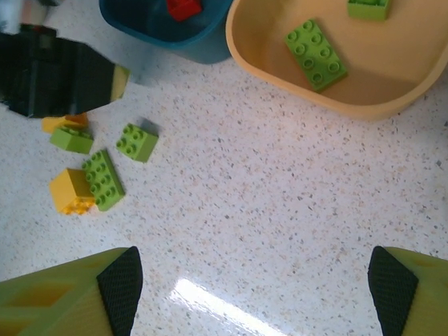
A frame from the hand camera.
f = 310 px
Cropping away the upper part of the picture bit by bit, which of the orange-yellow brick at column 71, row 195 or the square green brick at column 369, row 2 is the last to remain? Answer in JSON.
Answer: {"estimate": "the orange-yellow brick"}
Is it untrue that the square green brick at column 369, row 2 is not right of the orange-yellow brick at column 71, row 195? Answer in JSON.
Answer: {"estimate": "yes"}
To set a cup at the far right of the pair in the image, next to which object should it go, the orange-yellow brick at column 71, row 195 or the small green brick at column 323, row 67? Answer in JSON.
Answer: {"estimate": "the small green brick"}
